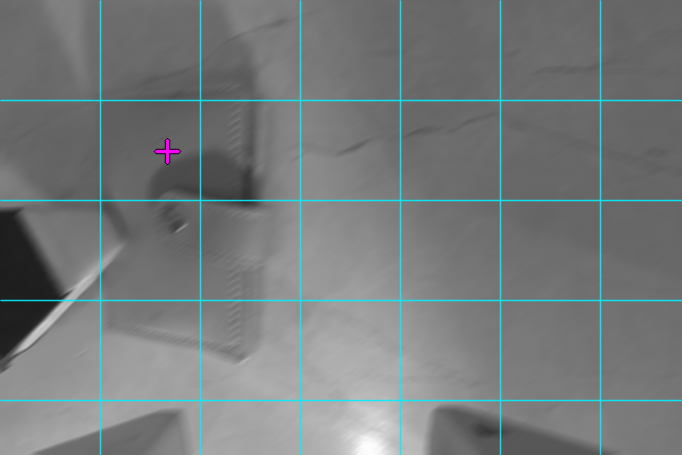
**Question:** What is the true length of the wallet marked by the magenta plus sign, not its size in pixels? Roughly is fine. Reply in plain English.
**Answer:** Lengthwise, the wallet marked by the magenta plus sign comes in at around 103 millimeters.

